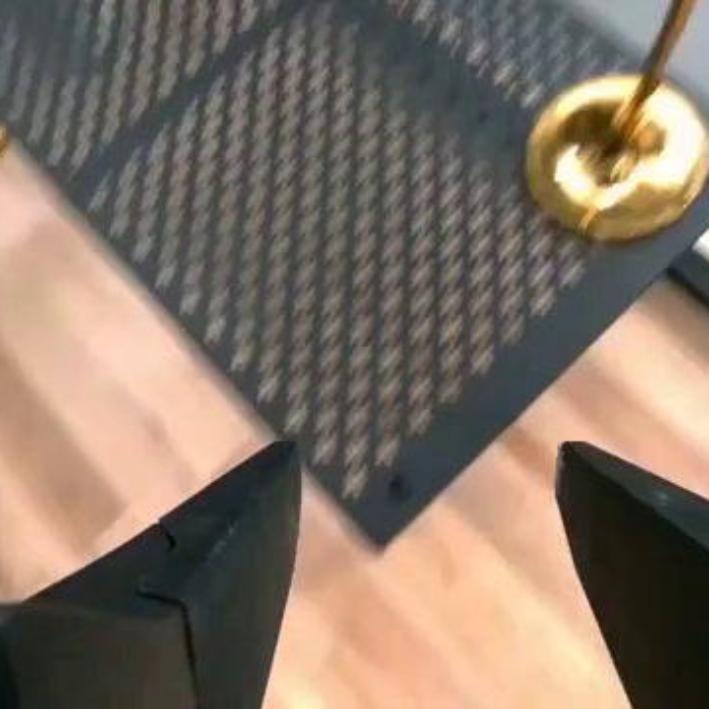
Give me the side offset to the gold candle stick holder at pixel [619, 148], measured from the fingertips. Use mm.
Answer: 77 mm right
How far should the end effector advance along its axis to be level with the gold candle stick holder at pixel [619, 148] in mm?
Answer: 151 mm
